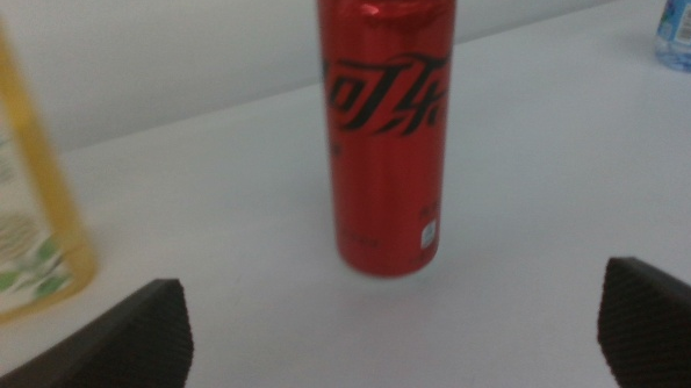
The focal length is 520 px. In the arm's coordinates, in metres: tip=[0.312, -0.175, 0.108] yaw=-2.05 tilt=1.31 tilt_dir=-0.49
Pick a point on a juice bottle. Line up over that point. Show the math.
Juice bottle: at (28, 225)
Where the gripper would land: below the picture
Offset right in the picture ≈ -0.161 m
Offset up in the picture ≈ 0.108 m
Picture right, in the arm's axes = (cos(yaw), sin(yaw)) = (cos(-2.05), sin(-2.05)) = (-0.461, -0.887)
Picture up, in the arm's axes = (-sin(yaw), cos(yaw)) = (0.887, -0.461)
Move = offset right × picture right + offset up × picture up = -0.161 × (-0.461, -0.887) + 0.108 × (0.887, -0.461) = (0.170, 0.093) m
New position = tip + move = (0.312, -0.175) + (0.170, 0.093) = (0.482, -0.082) m
Distance to move = √(0.170² + 0.093²) = 0.194 m
Lined up before the move (within 0.02 m)? 0.194 ≥ 0.02, so no
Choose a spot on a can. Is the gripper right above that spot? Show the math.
Can: at (386, 133)
Where the gripper would land: below the picture
Offset right in the picture ≈ 0.003 m
Offset up in the picture ≈ 0.107 m
Picture right, in the arm's axes = (cos(yaw), sin(yaw)) = (cos(-2.05), sin(-2.05)) = (-0.461, -0.887)
Picture up, in the arm's axes = (-sin(yaw), cos(yaw)) = (0.887, -0.461)
Move = offset right × picture right + offset up × picture up = 0.003 × (-0.461, -0.887) + 0.107 × (0.887, -0.461) = (0.094, -0.052) m
New position = tip + move = (0.312, -0.175) + (0.094, -0.052) = (0.406, -0.227) m
Distance to move = √(0.094² + (-0.052)²) = 0.107 m
Lined up (within 0.02 m)? 0.107 ≥ 0.02, so no
